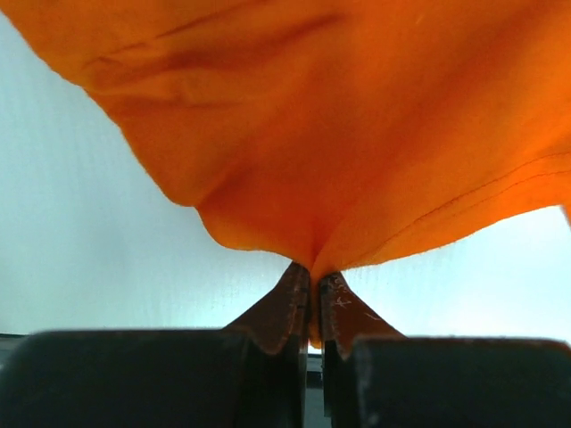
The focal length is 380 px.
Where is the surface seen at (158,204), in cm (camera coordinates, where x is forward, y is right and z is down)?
(17.0, -5.4, -0.4)

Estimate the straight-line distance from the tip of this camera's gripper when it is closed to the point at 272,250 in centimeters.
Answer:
2.3

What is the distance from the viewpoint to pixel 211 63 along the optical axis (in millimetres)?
130

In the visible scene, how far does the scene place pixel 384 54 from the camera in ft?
0.410

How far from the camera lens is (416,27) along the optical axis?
11.9 cm

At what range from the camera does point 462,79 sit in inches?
4.90

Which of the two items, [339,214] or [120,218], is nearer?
[339,214]

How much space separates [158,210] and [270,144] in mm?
62

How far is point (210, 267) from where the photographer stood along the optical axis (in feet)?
0.595

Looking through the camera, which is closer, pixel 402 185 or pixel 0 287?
pixel 402 185

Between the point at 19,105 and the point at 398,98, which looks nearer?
the point at 398,98

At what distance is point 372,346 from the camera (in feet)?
0.107

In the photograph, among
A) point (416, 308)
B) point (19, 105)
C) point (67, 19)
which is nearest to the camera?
point (67, 19)

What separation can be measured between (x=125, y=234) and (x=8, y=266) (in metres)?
0.062

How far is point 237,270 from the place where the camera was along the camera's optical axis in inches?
7.11

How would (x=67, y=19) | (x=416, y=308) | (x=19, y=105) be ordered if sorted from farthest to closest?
1. (x=416, y=308)
2. (x=19, y=105)
3. (x=67, y=19)

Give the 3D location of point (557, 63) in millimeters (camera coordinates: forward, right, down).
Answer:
(116, 88, -49)

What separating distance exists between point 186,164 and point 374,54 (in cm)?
7.8

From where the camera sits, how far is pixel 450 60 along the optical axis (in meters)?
0.123

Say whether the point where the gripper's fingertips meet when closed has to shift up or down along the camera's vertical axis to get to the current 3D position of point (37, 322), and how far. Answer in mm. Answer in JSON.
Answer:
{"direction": "down", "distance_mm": 35}

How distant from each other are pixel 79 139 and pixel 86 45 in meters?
0.043

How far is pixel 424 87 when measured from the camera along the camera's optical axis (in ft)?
0.422

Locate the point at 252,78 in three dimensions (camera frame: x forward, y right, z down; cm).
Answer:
(13.1, -1.1, -4.6)

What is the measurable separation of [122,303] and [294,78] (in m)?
0.138

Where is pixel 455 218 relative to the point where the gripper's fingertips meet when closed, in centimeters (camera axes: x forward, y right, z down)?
(0.1, 5.8, -1.9)

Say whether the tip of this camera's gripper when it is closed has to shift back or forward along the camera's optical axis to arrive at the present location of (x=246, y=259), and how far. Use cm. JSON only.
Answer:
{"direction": "forward", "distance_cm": 2.9}

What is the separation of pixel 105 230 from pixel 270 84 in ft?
0.335
